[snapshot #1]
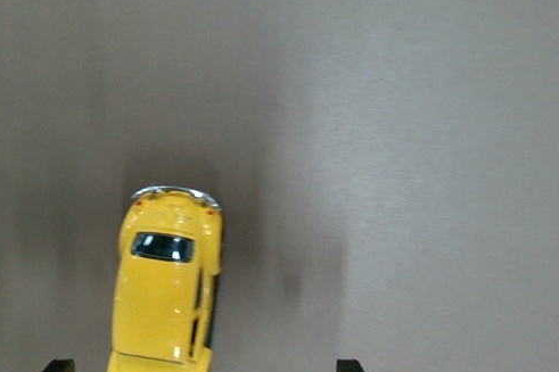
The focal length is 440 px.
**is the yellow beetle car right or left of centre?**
left

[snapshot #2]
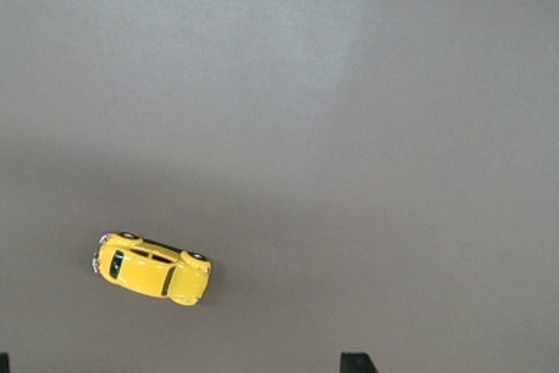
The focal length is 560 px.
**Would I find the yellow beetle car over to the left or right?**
left

